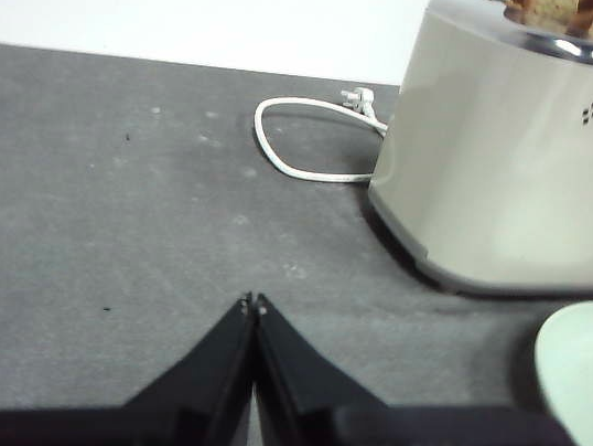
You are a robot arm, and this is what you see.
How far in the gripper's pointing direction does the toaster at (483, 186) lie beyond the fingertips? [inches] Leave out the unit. 7.3
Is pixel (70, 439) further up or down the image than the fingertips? down
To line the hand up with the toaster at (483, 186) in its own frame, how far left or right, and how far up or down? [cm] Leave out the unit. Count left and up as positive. [-14.5, -2.5]
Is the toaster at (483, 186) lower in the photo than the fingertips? no
